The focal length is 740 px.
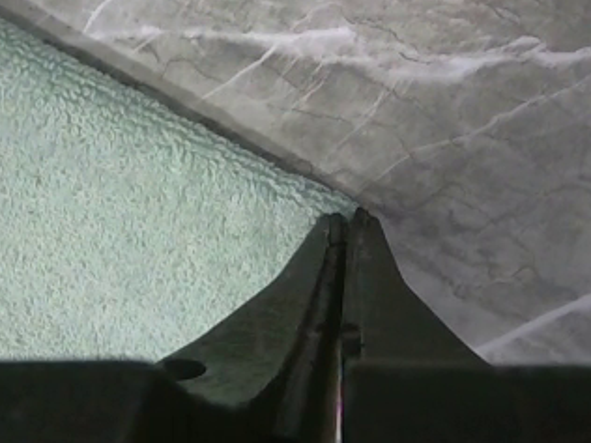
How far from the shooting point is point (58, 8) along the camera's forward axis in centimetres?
13.8

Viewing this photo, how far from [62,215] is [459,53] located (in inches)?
3.46

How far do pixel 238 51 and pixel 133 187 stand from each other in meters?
0.037

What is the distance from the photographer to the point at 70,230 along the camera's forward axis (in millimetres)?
161

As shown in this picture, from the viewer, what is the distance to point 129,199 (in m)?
0.154

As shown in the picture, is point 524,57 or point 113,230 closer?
point 524,57

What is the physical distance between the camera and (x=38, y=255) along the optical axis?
165 millimetres

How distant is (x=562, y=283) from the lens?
0.149 meters

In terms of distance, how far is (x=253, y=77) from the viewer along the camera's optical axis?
0.451 ft

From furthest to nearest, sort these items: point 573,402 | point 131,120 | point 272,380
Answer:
point 131,120
point 272,380
point 573,402

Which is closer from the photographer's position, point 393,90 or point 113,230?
point 393,90

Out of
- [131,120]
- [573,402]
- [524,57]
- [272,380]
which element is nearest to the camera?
[573,402]

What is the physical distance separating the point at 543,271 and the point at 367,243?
1.85 inches

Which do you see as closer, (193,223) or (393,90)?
(393,90)

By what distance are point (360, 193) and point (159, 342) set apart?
0.199 feet

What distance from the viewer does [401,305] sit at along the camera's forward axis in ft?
0.315

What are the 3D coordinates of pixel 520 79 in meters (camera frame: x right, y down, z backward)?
(0.040, -0.025, -0.127)

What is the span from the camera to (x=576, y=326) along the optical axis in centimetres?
15.5

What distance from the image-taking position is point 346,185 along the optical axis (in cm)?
14.6

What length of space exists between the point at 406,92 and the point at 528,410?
10.6cm

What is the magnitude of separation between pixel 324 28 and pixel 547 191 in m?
0.053

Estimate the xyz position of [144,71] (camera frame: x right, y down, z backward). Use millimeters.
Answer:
(-28, -29, -141)

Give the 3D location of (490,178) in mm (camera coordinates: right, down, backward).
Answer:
(38, -8, -139)
